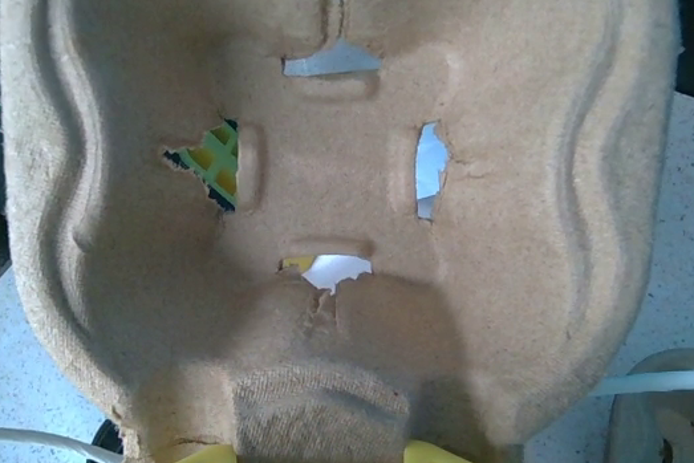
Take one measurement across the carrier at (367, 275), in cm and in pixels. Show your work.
Actual size ≈ 10.3 cm
Endpoints: (16, 275), (646, 275)
Size in pixels = 646 − 16 = 630 px
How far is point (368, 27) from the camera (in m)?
0.100
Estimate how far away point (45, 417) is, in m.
0.495
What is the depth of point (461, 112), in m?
0.109
